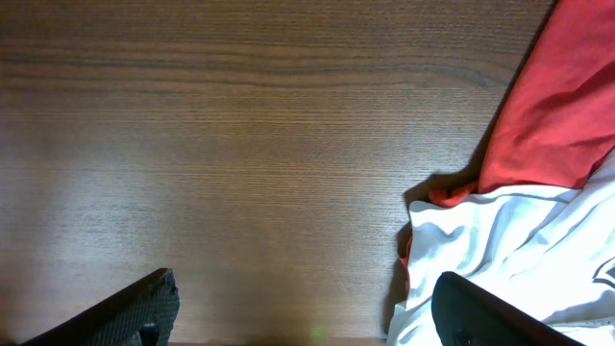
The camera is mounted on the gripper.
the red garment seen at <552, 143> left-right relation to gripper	Right
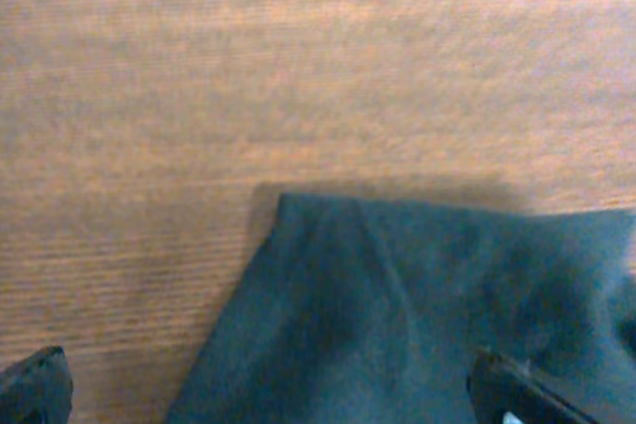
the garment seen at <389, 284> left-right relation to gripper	Right
